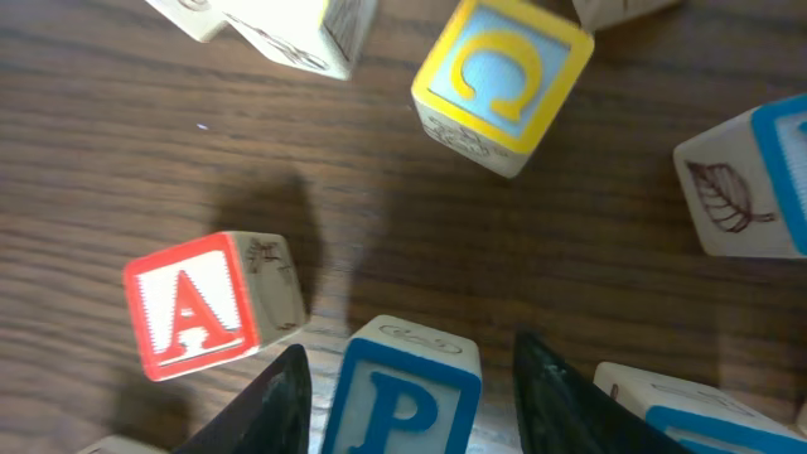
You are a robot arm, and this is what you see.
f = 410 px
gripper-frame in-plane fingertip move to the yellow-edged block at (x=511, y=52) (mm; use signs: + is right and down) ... (24, -68)
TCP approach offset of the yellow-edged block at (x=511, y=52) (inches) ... 1
